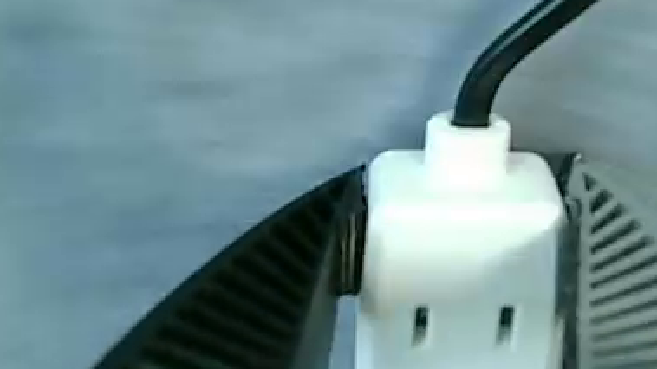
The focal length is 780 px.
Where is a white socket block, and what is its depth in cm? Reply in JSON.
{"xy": [460, 324], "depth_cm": 12.3}
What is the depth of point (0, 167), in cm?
14.4
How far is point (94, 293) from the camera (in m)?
0.152
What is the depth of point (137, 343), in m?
0.091
